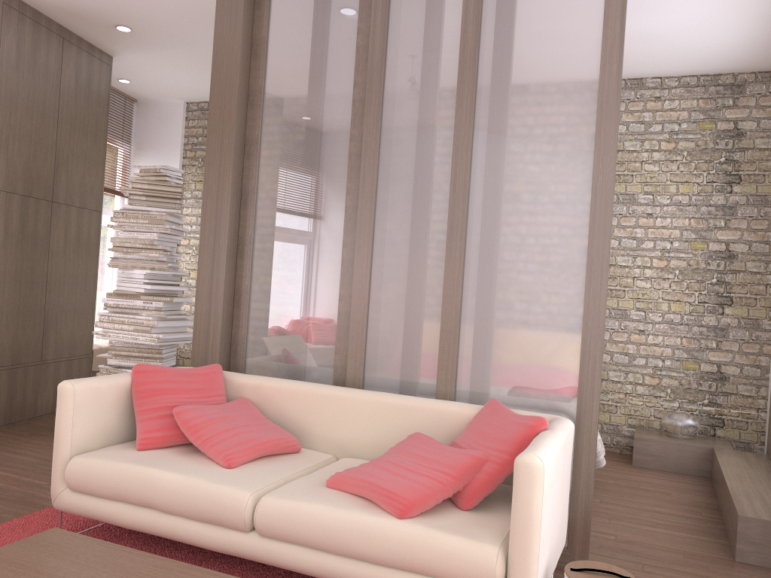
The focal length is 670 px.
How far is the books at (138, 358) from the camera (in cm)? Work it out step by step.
Edges: (109, 357), (176, 358)
Physical size ≈ 49.8 cm
Size in pixels = sqrt((176 - 109)^2 + (358 - 357)^2) = 67 px
Distance = focal length * physical size / size in pixels = 670 * 49.8 / 67 = 498.0 cm
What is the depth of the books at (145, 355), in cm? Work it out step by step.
Edges: (107, 354), (175, 355)
Physical size ≈ 51.2 cm
Size in pixels = sqrt((175 - 107)^2 + (355 - 354)^2) = 68 px
Distance = focal length * physical size / size in pixels = 670 * 51.2 / 68 = 504.5 cm
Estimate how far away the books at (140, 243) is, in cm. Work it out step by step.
Edges: (111, 241), (178, 245)
Physical size ≈ 50.7 cm
Size in pixels = sqrt((178 - 111)^2 + (245 - 241)^2) = 67 px
Distance = focal length * physical size / size in pixels = 670 * 50.7 / 67 = 507.0 cm
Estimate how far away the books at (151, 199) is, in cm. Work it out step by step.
Edges: (127, 200), (182, 200)
Physical size ≈ 40.9 cm
Size in pixels = 182 - 127 = 55 px
Distance = focal length * physical size / size in pixels = 670 * 40.9 / 55 = 498.2 cm
